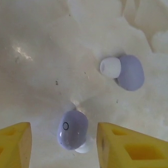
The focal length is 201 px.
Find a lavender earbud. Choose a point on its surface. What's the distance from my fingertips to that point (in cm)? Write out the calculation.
Where the fingertips would meet: at (64, 132), depth ≈ 9.3 cm
Lavender earbud: at (73, 129), depth ≈ 10.8 cm
Ahead = object depth - fingertip depth = 10.8 - 9.3 = 1.5 cm
Right of the fingertips ≈ 0.5 cm
Down from the fingertips ≈ 0.4 cm
Total distance = √(ahead² + right² + down²) = √(1.5² + 0.5² + 0.4²) = 1.6 cm
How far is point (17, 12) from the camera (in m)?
0.099
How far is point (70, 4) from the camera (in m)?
0.107
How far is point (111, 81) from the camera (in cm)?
12.3
